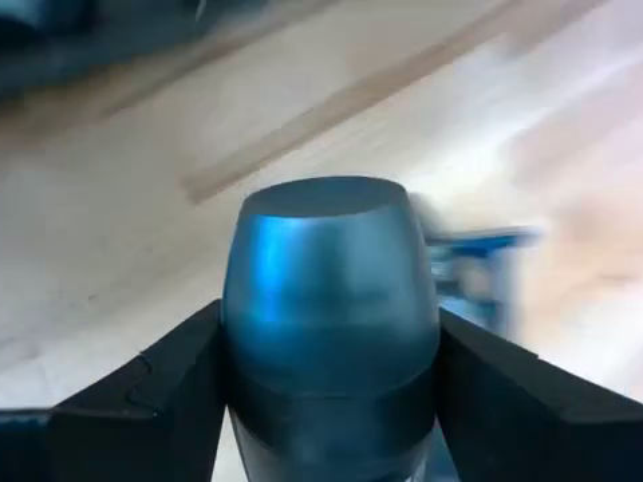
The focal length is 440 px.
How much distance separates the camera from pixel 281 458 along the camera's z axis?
0.08 meters

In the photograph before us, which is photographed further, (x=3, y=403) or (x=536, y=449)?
(x=3, y=403)

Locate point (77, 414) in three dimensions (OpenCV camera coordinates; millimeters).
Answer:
(-23, 16, 38)

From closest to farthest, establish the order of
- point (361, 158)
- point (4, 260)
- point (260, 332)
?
point (260, 332), point (4, 260), point (361, 158)

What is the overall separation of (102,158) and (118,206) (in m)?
0.02

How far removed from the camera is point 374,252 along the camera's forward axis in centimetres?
8.1

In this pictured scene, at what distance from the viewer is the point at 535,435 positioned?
0.213 feet

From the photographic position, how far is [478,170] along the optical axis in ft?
0.70

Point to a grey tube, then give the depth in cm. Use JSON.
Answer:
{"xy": [328, 315], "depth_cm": 7.8}

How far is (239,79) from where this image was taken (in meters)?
0.18

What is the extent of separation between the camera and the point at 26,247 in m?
0.15

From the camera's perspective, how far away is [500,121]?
218 mm

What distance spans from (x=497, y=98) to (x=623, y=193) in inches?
3.57

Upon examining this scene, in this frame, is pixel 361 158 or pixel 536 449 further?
pixel 361 158

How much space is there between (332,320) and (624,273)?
23.1 centimetres

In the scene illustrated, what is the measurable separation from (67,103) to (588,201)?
0.25 m

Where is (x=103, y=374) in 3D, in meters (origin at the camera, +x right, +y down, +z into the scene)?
(-0.084, 0.052, 0.160)

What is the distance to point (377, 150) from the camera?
0.20 m
